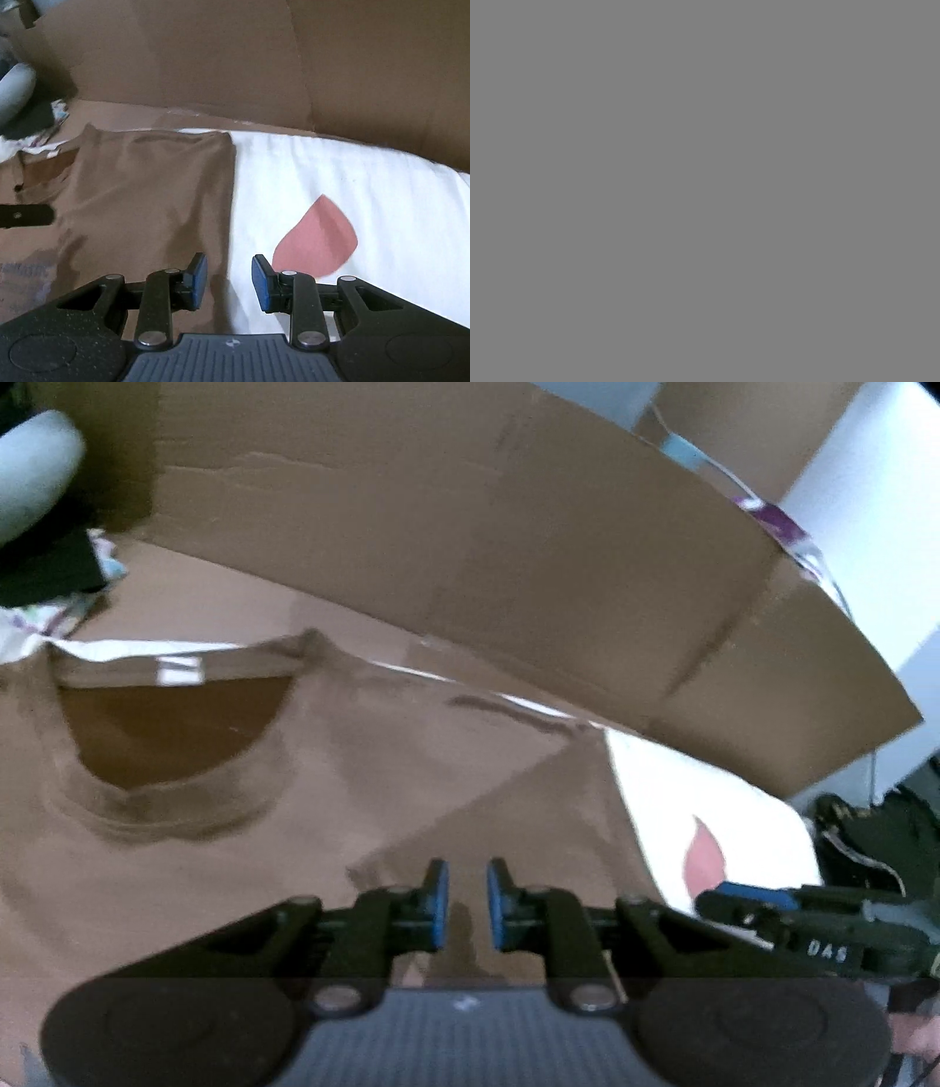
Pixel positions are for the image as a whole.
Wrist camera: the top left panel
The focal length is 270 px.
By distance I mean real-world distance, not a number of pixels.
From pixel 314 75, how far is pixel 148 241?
0.649ft

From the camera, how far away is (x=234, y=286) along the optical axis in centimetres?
18.1

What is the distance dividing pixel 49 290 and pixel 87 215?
88 millimetres

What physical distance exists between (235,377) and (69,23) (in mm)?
485

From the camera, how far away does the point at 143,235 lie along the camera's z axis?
215 millimetres

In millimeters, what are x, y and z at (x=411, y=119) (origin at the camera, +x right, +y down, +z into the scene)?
(146, -61, 183)

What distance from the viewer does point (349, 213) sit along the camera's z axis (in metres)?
0.191

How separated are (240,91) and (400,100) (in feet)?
0.537

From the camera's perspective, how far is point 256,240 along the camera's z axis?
0.198 metres

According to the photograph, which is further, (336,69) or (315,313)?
(336,69)

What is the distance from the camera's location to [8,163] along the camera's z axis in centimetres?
33.5

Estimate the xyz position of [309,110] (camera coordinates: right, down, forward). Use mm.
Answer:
(72, -78, 246)

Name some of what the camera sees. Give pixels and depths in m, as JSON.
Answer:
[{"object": "white sheet", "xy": [401, 197], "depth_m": 0.181}, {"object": "shirt", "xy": [146, 197], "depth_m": 0.240}]

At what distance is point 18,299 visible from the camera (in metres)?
0.205

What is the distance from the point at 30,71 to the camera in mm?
388

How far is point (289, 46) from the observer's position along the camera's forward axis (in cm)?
20.0

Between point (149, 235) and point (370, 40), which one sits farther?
point (149, 235)

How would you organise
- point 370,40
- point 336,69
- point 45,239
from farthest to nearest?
point 45,239
point 336,69
point 370,40
